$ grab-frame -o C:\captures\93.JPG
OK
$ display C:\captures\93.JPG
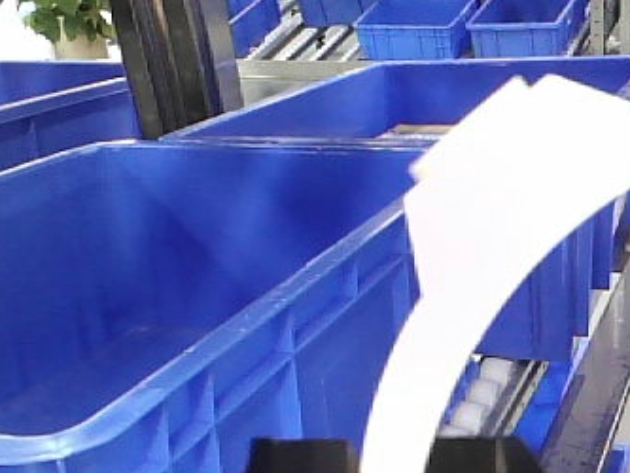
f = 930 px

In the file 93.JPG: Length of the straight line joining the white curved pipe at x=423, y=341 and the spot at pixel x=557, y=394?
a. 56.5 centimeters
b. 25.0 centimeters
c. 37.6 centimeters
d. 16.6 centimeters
a
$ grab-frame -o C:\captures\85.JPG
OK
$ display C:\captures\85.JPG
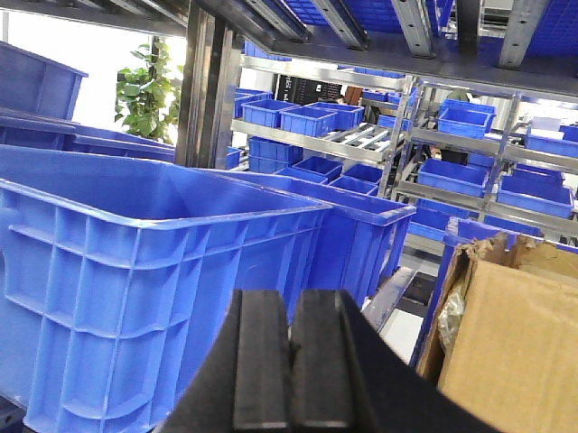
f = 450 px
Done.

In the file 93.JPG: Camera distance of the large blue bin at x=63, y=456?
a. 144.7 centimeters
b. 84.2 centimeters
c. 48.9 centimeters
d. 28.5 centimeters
d
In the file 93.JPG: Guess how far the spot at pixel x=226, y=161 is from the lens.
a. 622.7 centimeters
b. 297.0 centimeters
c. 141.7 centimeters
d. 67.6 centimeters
d
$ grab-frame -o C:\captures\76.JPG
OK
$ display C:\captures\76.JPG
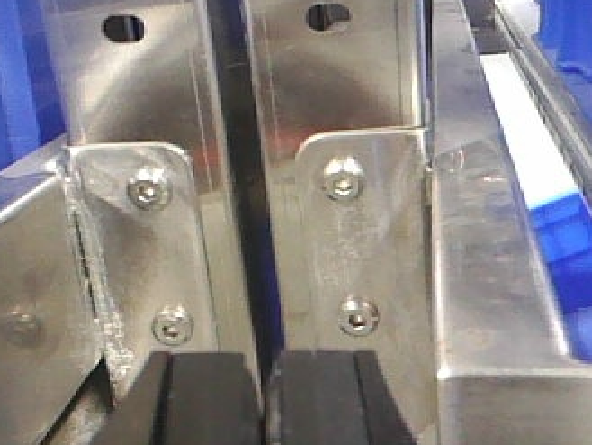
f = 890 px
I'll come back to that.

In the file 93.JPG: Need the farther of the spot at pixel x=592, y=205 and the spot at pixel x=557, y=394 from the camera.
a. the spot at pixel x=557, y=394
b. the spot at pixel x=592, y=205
a
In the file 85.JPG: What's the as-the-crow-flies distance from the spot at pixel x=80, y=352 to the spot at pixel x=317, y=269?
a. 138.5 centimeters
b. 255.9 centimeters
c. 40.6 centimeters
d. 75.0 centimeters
c
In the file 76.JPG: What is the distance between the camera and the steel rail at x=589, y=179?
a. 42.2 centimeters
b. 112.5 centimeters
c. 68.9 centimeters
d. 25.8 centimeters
a
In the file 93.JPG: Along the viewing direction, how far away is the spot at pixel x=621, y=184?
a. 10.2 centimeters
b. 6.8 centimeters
a
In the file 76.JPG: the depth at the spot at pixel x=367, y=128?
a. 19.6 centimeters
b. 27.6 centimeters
b
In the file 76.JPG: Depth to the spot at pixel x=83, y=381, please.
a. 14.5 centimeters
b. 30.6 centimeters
b
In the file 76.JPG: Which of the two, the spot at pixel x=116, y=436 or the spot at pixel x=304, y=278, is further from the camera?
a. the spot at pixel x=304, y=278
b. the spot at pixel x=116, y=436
a
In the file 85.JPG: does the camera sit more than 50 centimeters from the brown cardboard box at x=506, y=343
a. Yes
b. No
b
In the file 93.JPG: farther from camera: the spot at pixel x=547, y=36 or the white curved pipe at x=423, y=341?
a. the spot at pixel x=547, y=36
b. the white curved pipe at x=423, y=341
a
